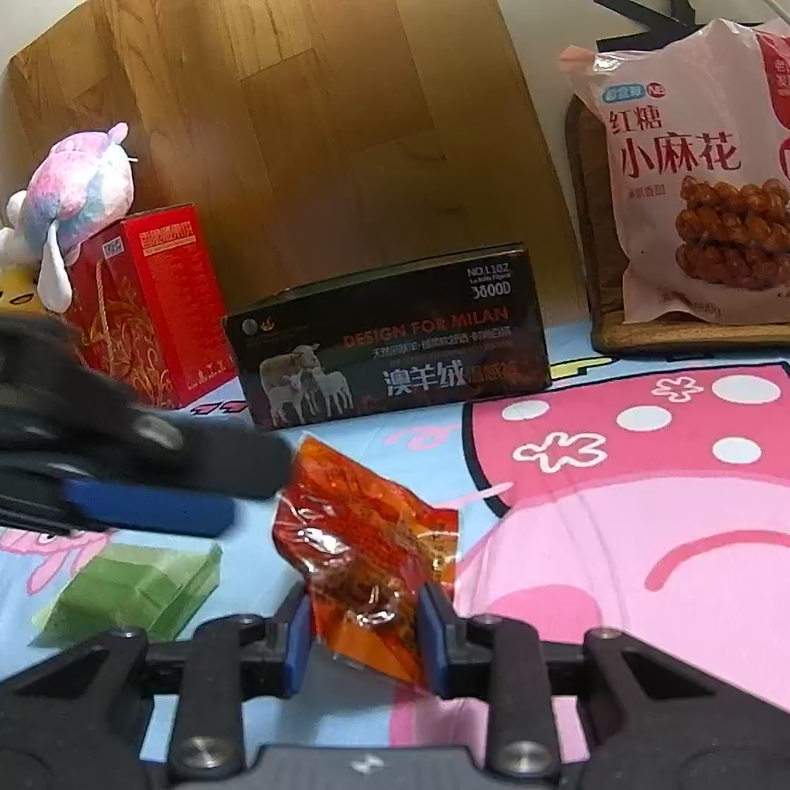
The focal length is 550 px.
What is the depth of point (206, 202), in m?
0.530
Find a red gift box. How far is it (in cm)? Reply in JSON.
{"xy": [151, 306], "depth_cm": 47.1}
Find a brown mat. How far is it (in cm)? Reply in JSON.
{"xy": [740, 331], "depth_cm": 28.3}
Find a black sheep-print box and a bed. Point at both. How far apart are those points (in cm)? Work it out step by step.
Black sheep-print box: pixel (387, 356), depth ≈ 32.7 cm
Bed: pixel (705, 510), depth ≈ 17.1 cm
Gap in the image plane ≈ 13.9 cm
Depth gap = 32.7 - 17.1 = 15.6 cm
Distance = √(gap in the image plane² + depth gap²) = √(13.9² + 15.6²) = 20.9 cm
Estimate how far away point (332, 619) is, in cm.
12.0
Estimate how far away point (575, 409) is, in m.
0.273
